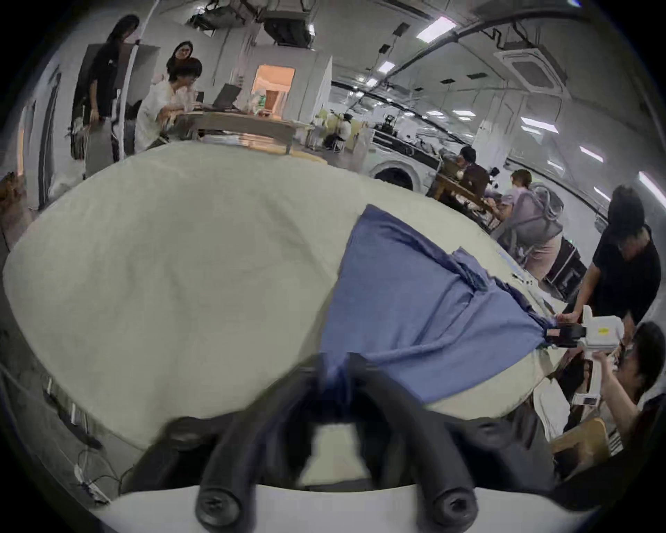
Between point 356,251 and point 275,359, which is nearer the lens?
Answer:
Weighing point 275,359 against point 356,251 for camera distance, the nearer is point 275,359.
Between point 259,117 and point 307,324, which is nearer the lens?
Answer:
Weighing point 307,324 against point 259,117 for camera distance, the nearer is point 307,324.
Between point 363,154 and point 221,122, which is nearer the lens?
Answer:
Weighing point 221,122 against point 363,154 for camera distance, the nearer is point 221,122.
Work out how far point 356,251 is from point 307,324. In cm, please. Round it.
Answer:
Measured in 3D, the distance from point 356,251 to point 307,324 is 16 cm.
